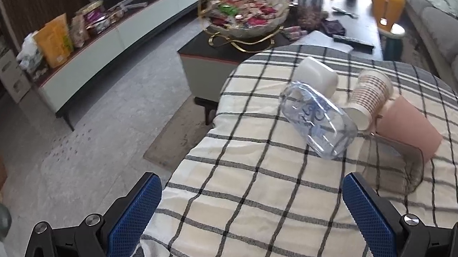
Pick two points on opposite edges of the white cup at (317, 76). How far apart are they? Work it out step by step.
Actual size ≈ 7.9 cm
Endpoints: (297, 66), (337, 86)
Apparent size = √((337 - 297)² + (86 - 66)²) = 45 px
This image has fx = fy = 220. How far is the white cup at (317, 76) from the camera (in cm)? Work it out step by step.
Depth = focal length · actual size / apparent size = 220 · 7.9 / 45 = 38.6 cm
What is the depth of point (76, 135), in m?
1.046
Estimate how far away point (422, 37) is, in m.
1.241
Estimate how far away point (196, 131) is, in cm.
100.7
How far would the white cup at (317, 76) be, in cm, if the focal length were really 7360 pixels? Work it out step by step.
Depth = focal length · actual size / apparent size = 7360 · 7.9 / 45 = 1292.1 cm
